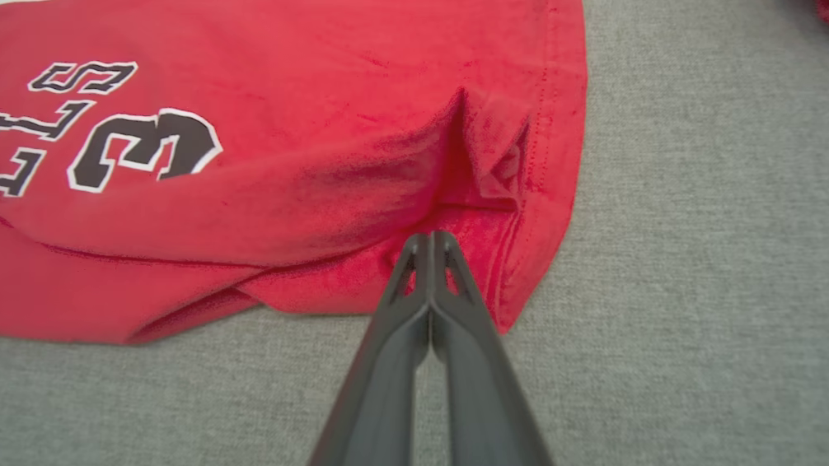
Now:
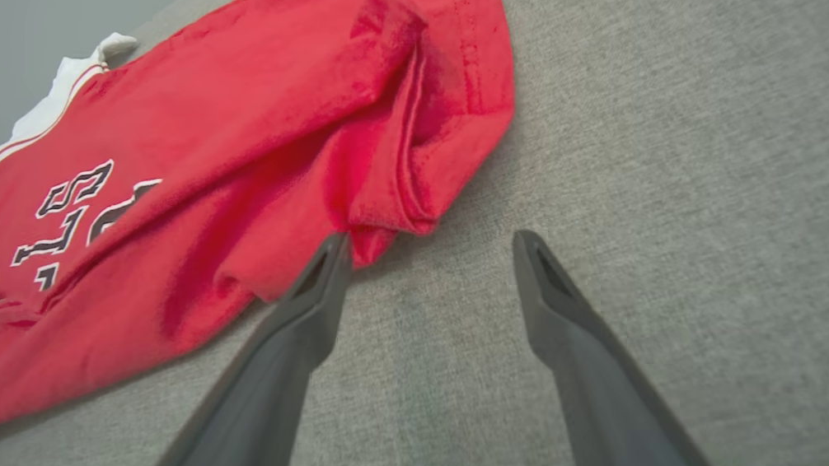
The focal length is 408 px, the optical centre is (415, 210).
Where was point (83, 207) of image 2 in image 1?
[89, 102]
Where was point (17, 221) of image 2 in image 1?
[3, 82]
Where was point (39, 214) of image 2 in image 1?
[32, 86]
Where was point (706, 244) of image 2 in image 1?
[694, 379]
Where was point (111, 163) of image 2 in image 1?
[134, 66]
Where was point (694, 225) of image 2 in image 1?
[689, 360]
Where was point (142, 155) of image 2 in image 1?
[173, 73]
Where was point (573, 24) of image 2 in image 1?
[644, 135]
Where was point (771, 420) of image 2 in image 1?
out of view
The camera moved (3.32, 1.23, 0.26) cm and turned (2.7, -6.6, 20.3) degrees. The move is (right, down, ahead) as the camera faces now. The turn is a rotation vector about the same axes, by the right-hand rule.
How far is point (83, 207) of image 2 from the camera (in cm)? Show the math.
Same point in image 1: (89, 102)
Lens distortion: small
Without the rotation = (89, 102) rotated by (-2.7, 6.6, -20.3) degrees = (148, 231)
Shift in x = 148 - 83 = 65 px
Pixels from centre = 148 - 415 = -267 px
Depth = (focal length * move right - pixels from centre * move ahead) / shift = (408 * 3.32 - (-267) * 0.26) / 65 = (1354.56 - (-69.42)) / 65 = 1423.98 / 65 = 21.9 cm
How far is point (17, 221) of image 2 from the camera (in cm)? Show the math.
Same point in image 1: (3, 82)
Lens distortion: too large to triangulate
Depth by eye ~ 25.0 cm
